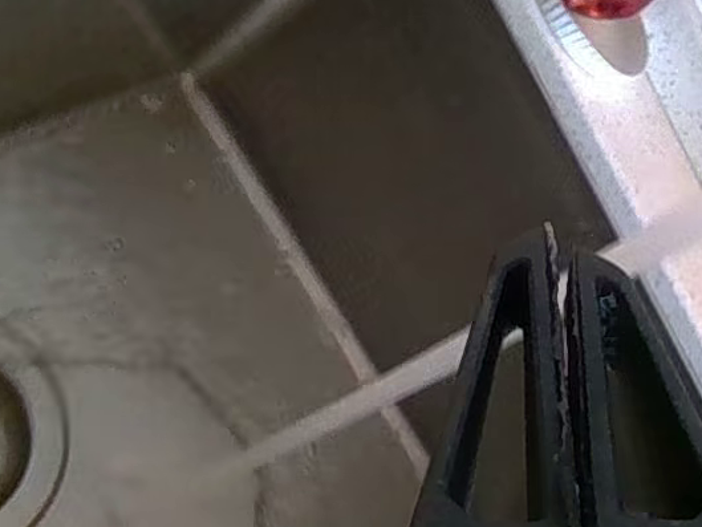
Question: Can you tell how far the surface at (274,41) is from the camera (centimeters)?
Answer: 52.5 cm.

Question: Distance of the surface at (324,502) from the lens (centimeters)?
Answer: 52.8 cm.

Question: Depth comparison between the surface at (197,234) and the surface at (573,17): which is farther?
Answer: The surface at (197,234).

